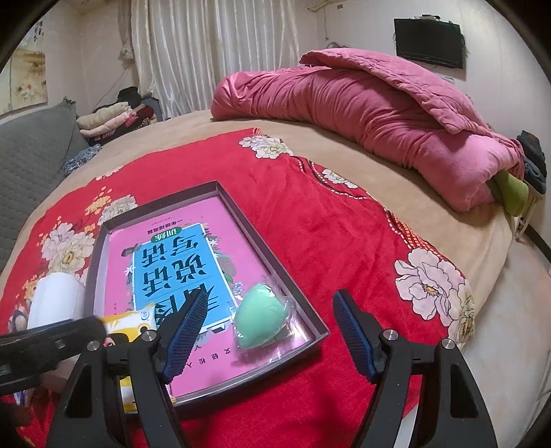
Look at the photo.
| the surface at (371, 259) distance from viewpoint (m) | 0.234 |
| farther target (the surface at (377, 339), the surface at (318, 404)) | surface at (318, 404) |
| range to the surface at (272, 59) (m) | 2.225 |
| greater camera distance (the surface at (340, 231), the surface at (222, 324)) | surface at (340, 231) |
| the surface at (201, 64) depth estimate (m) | 1.915 |
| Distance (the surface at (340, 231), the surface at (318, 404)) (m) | 0.211 |
